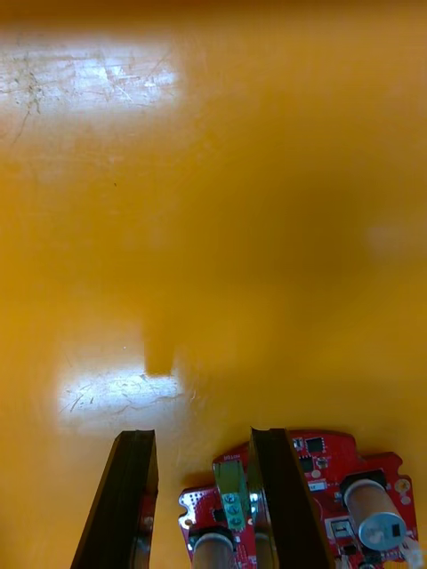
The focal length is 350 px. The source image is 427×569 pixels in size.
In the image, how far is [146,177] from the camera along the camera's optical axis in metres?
0.095

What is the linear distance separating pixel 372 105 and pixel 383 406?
10.1cm

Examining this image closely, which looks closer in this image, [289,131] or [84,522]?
[289,131]

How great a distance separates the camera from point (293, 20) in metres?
0.082

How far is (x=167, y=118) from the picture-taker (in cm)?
9.0

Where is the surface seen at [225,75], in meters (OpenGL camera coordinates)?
(0.005, 0.050, -0.086)

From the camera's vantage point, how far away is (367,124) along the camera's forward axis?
0.091 meters

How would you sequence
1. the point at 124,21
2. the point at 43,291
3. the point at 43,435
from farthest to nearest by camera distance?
the point at 43,435, the point at 43,291, the point at 124,21

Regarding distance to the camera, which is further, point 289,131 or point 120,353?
point 120,353

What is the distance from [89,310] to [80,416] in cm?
4.4

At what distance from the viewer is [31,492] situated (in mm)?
140

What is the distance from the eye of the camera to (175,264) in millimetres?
104

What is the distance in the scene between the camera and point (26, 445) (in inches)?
5.14

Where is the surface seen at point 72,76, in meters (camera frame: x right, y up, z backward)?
(-0.033, 0.050, -0.086)

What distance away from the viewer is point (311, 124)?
91mm

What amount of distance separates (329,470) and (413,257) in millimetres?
85

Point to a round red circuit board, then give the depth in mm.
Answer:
[343, 498], 130 mm

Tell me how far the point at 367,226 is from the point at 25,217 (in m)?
0.098
